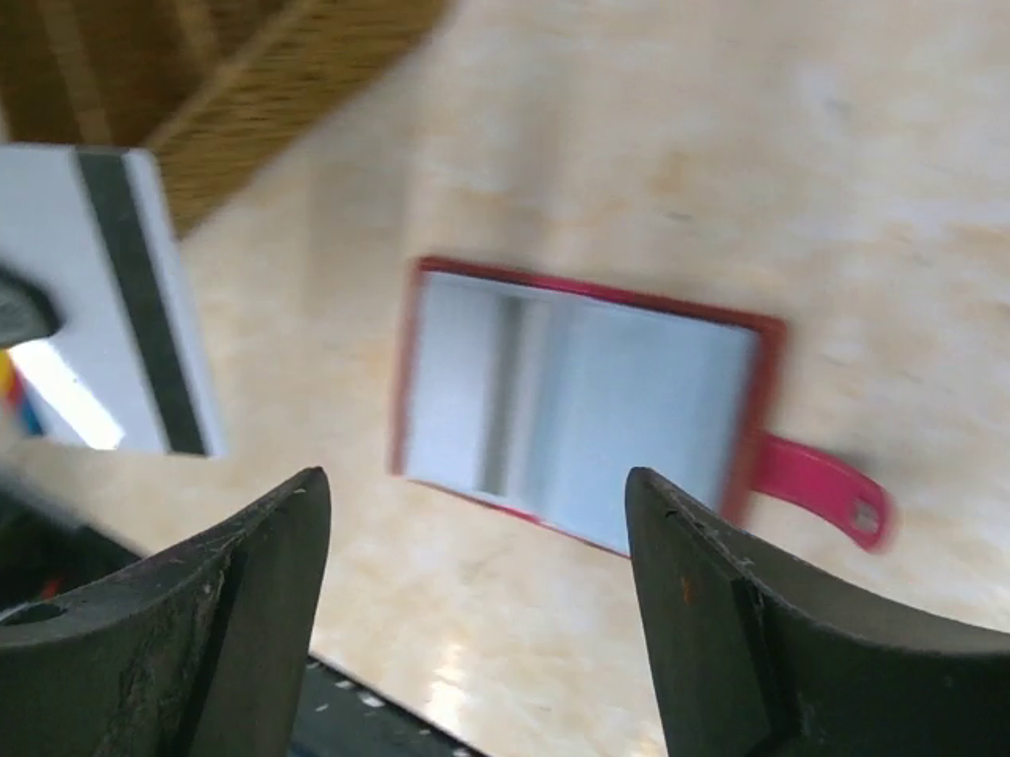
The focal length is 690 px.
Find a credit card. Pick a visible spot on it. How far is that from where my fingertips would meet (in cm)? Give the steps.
Where the fingertips would meet: pixel (477, 477), depth ≈ 14.9 cm
Credit card: pixel (87, 290), depth ≈ 16.6 cm
Forward = object depth - fingertip depth = 16.6 - 14.9 = 1.7 cm
Right of the fingertips ≈ -9.6 cm
Down from the fingertips ≈ -4.3 cm
Straight-line distance = √(forward² + right² + down²) = √(1.7² + (-9.6)² + (-4.3)²) = 10.7 cm
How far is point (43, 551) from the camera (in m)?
0.500
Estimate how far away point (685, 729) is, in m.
0.104
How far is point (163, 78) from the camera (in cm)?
36.0
